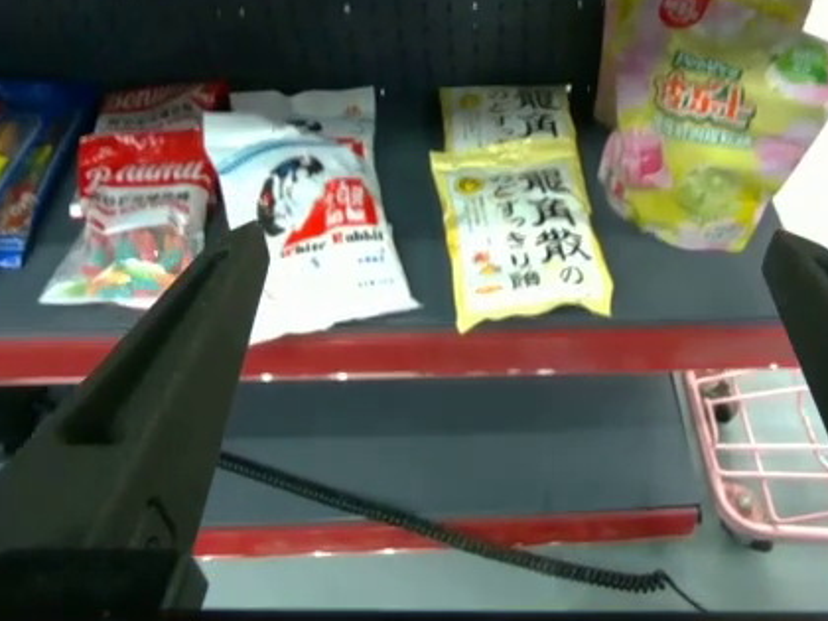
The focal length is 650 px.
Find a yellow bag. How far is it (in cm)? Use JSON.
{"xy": [523, 247], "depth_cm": 52.8}
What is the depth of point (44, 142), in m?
0.60
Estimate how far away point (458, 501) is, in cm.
79.9
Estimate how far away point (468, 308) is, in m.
0.50
